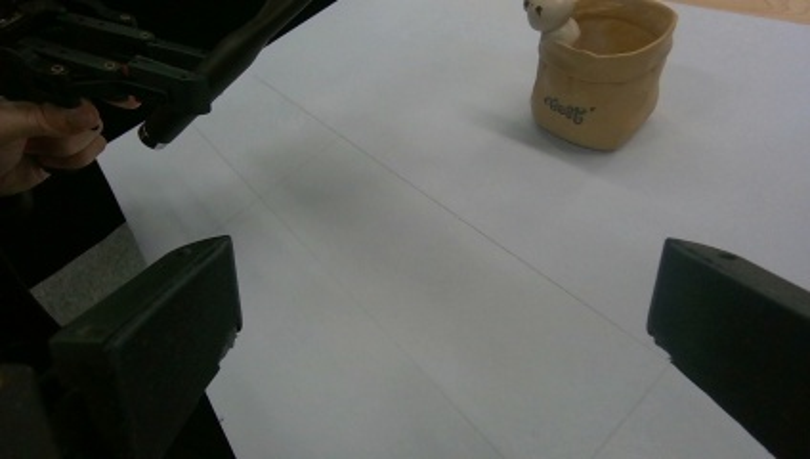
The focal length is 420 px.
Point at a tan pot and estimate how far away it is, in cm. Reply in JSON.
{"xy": [595, 94], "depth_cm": 26.0}
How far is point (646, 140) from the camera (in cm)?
29.2
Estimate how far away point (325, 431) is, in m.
0.231
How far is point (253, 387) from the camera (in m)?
0.259
